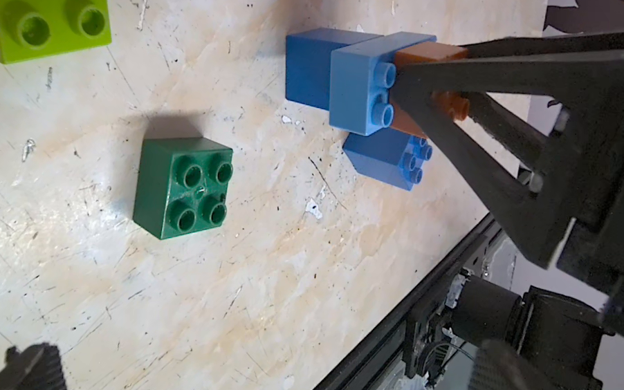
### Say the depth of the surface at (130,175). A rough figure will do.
17 cm.

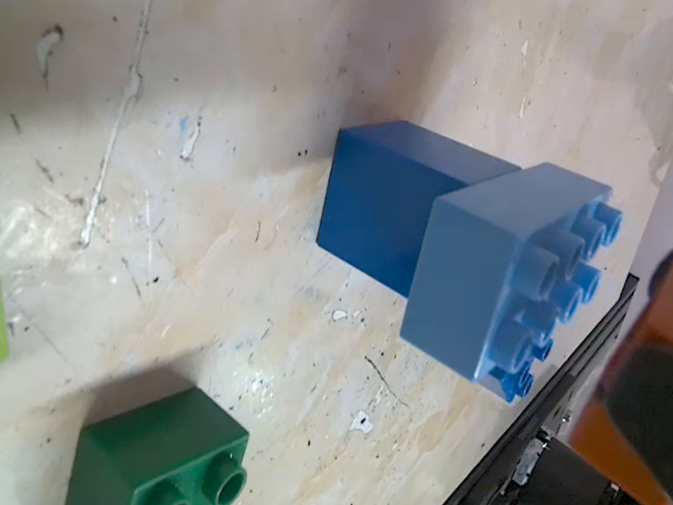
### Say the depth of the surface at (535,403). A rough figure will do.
52 cm.

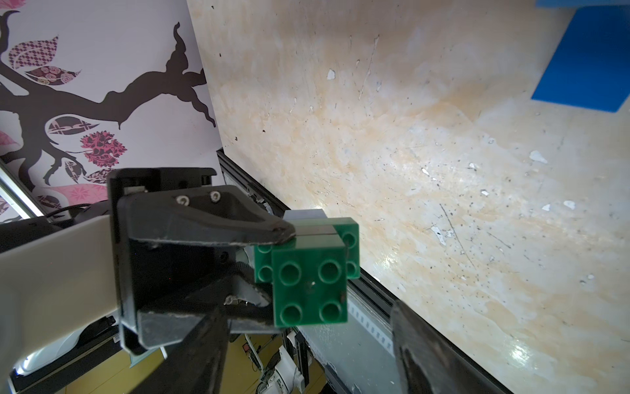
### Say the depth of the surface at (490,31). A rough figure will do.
15 cm.

